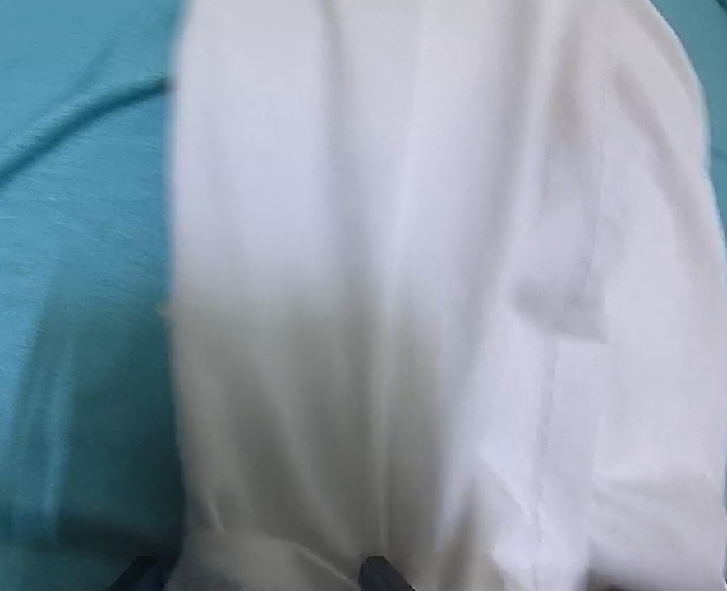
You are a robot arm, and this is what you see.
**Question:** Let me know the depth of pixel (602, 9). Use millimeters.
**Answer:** Maybe 255 millimeters.

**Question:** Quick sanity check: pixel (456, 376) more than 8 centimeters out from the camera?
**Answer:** yep

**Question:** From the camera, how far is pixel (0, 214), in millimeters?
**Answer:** About 161 millimeters from the camera.

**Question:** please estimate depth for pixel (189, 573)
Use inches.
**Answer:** I'd say 5.5 inches.

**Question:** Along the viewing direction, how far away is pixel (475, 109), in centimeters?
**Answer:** Roughly 20.6 centimeters from the viewpoint.

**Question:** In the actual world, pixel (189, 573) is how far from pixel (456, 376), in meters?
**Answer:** Roughly 0.089 meters.

